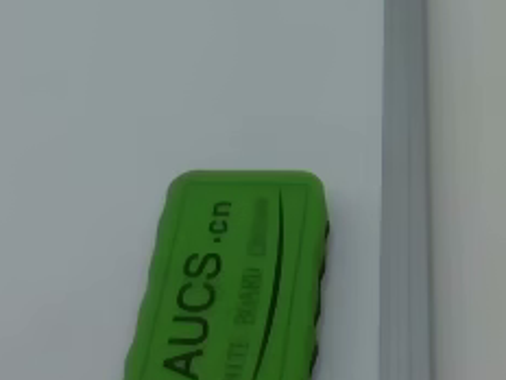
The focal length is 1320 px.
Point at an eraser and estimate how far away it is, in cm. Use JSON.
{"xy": [221, 317], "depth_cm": 42.3}
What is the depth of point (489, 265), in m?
0.46
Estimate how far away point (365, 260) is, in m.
0.46
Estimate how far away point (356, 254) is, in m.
0.47
